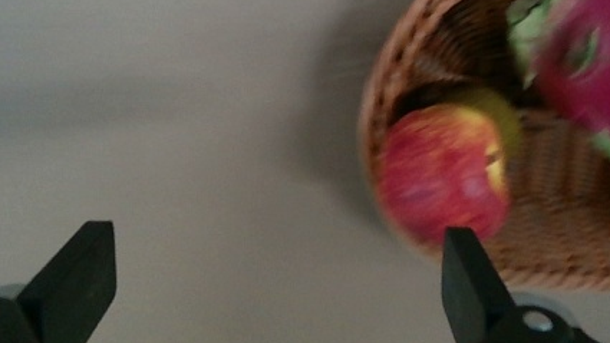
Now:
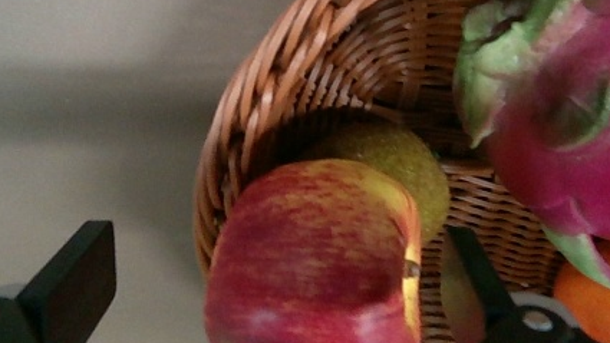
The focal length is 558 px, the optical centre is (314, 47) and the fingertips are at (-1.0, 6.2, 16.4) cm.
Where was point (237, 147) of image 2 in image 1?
[380, 108]
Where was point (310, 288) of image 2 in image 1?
[433, 166]
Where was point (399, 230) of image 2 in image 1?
[480, 132]
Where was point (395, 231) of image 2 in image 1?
[477, 133]
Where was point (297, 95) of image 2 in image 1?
[412, 75]
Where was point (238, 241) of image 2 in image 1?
[391, 152]
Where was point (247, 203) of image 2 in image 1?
[393, 133]
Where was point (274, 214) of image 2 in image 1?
[409, 134]
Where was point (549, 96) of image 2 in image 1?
[560, 48]
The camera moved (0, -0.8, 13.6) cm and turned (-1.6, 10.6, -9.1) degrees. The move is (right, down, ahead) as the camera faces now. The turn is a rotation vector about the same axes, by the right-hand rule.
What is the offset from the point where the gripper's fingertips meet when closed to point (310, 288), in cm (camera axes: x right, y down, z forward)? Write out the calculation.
In image 1: (433, 166)
Lens distortion: small
Corrected for the turn = (433, 166) rotated by (1.6, -10.6, 9.1) degrees = (310, 157)
Shift in y = 157 − 288 = -131 px
Pixels from centre = 157 − 47 = 110 px
Depth = (focal length × move down − pixels from centre × move ahead) / shift = (558 × (-0.8) − 110 × 13.6) / (-131) = (-446.4 − 1496) / (-131) = -1942.4 / (-131) = 14.8 cm
Right of the camera = (x − centre x) × depth / focal length = (310 − 314) × 14.8 / 558 = -0.1 cm
Down from the camera = (y − centre y) × depth / focal length = (288 − 47) × 14.8 / 558 = 6.4 cm
Offset = (right, down, depth) − fingertips = (-0.1, 6.4, 14.8) − (-1.0, 6.2, 16.4) = (0.9, 0.2, -1.6) cm
Would the fingertips close on that exact spot? yes
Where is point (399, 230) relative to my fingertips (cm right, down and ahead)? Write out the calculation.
In image 1: (480, 132)
Lens distortion: small
Corrected for the turn = (480, 132) rotated by (1.6, -10.6, 9.1) degrees = (359, 130)
Shift in y = 130 − 230 = -100 px
Pixels from centre = 130 − 47 = 83 px
Depth = (focal length × move down − pixels from centre × move ahead) / shift = (558 × (-0.8) − 83 × 13.6) / (-100) = (-446.4 − 1128.8) / (-100) = -1575.2 / (-100) = 15.8 cm
Right of the camera = (x − centre x) × depth / focal length = (399 − 314) × 15.8 / 558 = 2.4 cm
Down from the camera = (y − centre y) × depth / focal length = (230 − 47) × 15.8 / 558 = 5.2 cm
Offset = (right, down, depth) − fingertips = (2.4, 5.2, 15.8) − (-1.0, 6.2, 16.4) = (3.4, -1.0, -0.6) cm
Would the fingertips close on that exact spot? maybe
